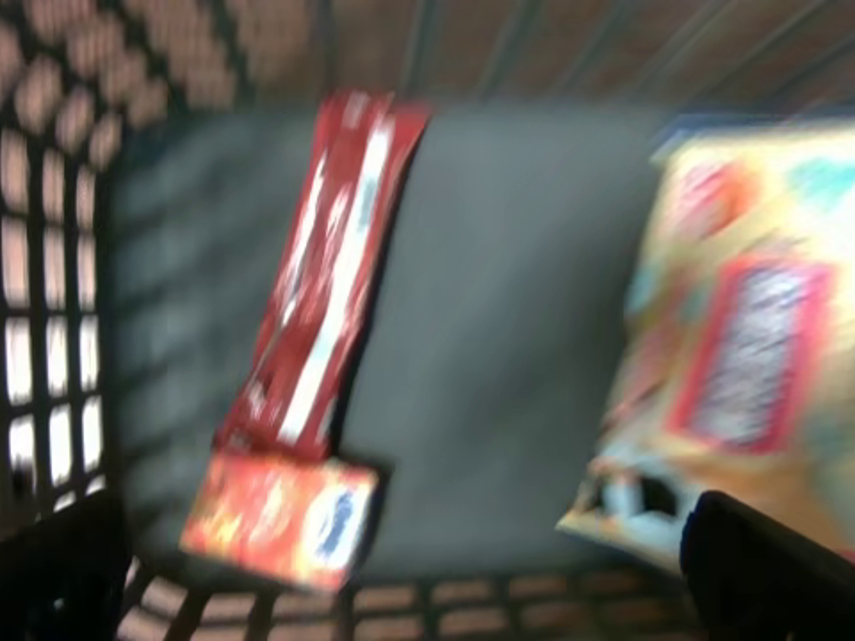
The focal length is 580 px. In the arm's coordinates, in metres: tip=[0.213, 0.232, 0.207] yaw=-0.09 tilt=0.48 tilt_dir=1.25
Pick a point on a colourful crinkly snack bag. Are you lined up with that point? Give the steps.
Colourful crinkly snack bag: at (278, 517)
Going straight down, the gripper lands at: (351, 391)
Gap right in the image ≈ -0.032 m
Gap up in the image ≈ -0.052 m
Image right, in the arm's axes = (cos(yaw), sin(yaw)) = (cos(-0.09), sin(-0.09)) = (0.996, -0.090)
Image up, in the arm's axes = (-sin(yaw), cos(yaw)) = (0.090, 0.996)
Move = gap right · image right + gap up · image up = -0.032 · (0.996, -0.090) + (-0.052) · (0.090, 0.996) = (-0.037, -0.049) m
Target = tip + move = (0.213, 0.232) + (-0.037, -0.049) = (0.176, 0.183) m
Length of the move = √((-0.037)² + (-0.049)²) = 0.061 m
Lined up (within 0.02 m)? 0.061 ≥ 0.02, so no
